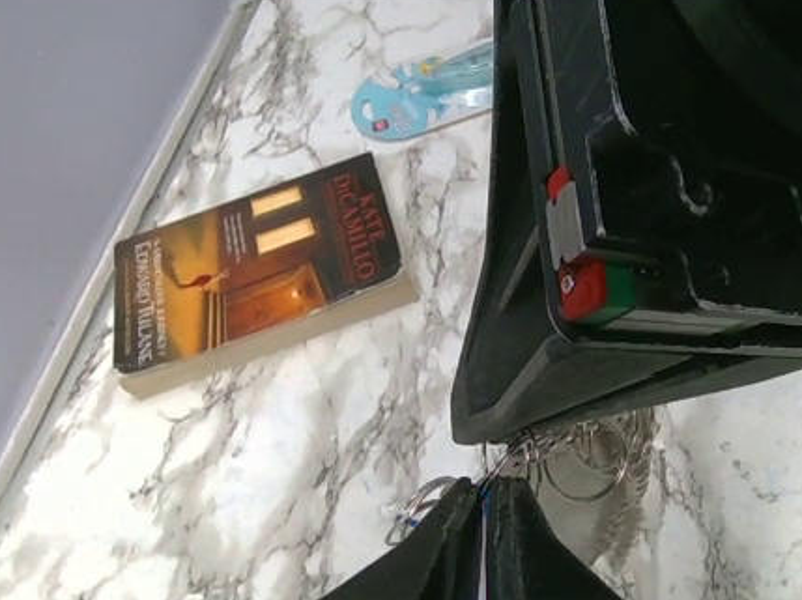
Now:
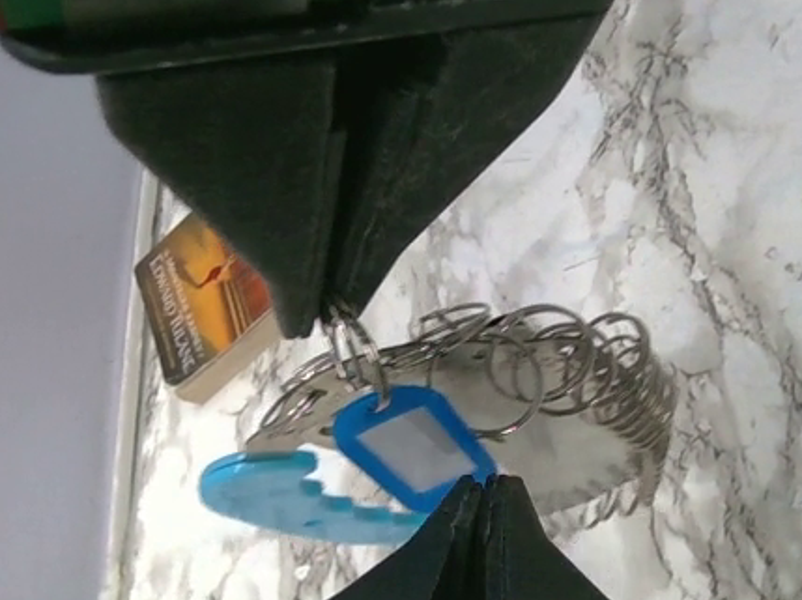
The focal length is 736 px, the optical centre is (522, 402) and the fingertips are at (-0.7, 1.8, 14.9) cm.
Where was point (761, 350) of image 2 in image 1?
[695, 527]
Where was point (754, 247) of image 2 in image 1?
[712, 436]
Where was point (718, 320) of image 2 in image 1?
[666, 488]
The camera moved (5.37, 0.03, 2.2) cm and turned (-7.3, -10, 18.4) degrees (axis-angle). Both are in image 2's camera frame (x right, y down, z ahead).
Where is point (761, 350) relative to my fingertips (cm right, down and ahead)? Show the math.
Same point in image 1: (695, 527)
Lens distortion: small
Without the rotation = (695, 527) rotated by (7.3, 10, -18.4) degrees = (851, 353)
Parallax in x = 851 - 761 = 90 px
Pixels from centre = 851 - 522 = 329 px
Depth = (focal length * move right - pixels from centre * move ahead) / parallax = (736 * 5.37 - 329 * 2.2) / 90 = (3952.32 - 723.8) / 90 = 3228.52 / 90 = 35.9 cm
Right of the camera = (x - centre x) * depth / focal length = (761 - 522) * 35.9 / 736 = 11.7 cm
Down from the camera = (y - centre y) * depth / focal length = (350 - 402) * 35.9 / 736 = -2.5 cm
Offset = (right, down, depth) - fingertips = (11.7, -2.5, 35.9) - (-0.7, 1.8, 14.9) = (12.4, -4.3, 21.0) cm
Would closing now pinch that exact spot? no
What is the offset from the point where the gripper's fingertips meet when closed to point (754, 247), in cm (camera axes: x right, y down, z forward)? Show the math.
Same point in image 1: (712, 436)
Lens distortion: small
Without the rotation = (712, 436) rotated by (7.3, 10, -18.4) degrees = (843, 255)
Parallax in x = 843 - 754 = 89 px
Pixels from centre = 843 - 522 = 321 px
Depth = (focal length * move right - pixels from centre * move ahead) / parallax = (736 * 5.37 - 321 * 2.2) / 89 = (3952.32 - 706.2) / 89 = 3246.12 / 89 = 36.5 cm
Right of the camera = (x - centre x) * depth / focal length = (754 - 522) * 36.5 / 736 = 11.5 cm
Down from the camera = (y - centre y) * depth / focal length = (247 - 402) * 36.5 / 736 = -7.7 cm
Offset = (right, down, depth) - fingertips = (11.5, -7.7, 36.5) - (-0.7, 1.8, 14.9) = (12.2, -9.5, 21.6) cm
Would closing now pinch that exact spot? no
